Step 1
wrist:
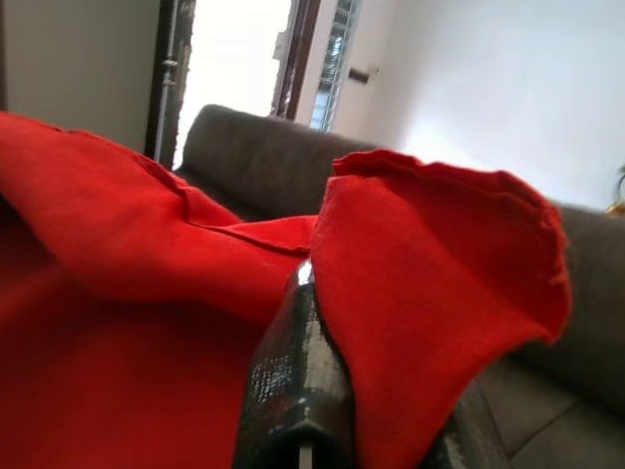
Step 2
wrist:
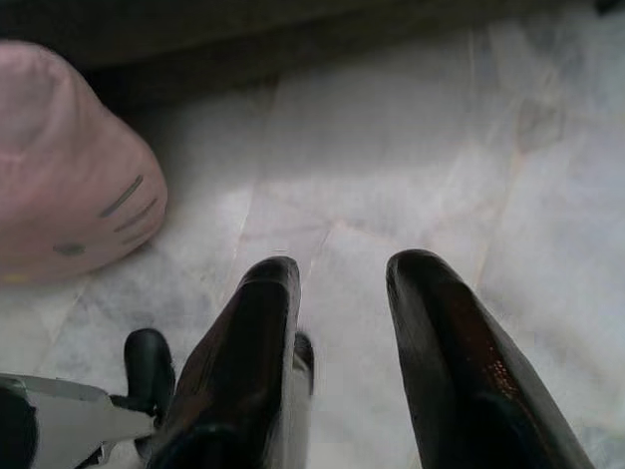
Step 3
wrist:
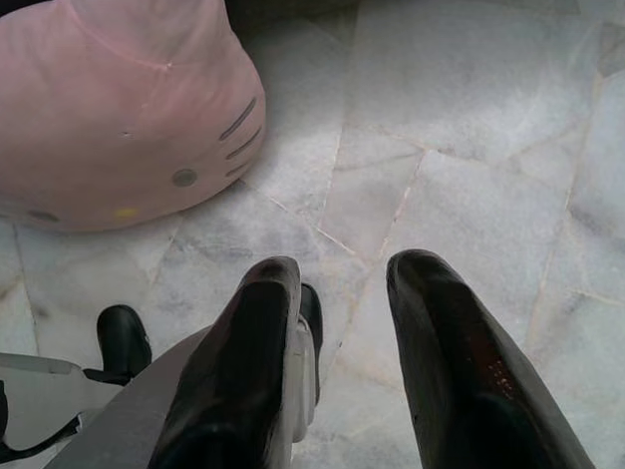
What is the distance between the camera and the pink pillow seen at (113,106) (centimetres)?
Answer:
39.9 centimetres
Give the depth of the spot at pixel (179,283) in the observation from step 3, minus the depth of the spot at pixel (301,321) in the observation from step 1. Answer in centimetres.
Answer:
58.1 centimetres
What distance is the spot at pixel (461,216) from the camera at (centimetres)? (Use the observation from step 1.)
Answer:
6.5 centimetres
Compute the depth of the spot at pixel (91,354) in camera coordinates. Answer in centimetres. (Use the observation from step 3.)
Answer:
63.6 centimetres
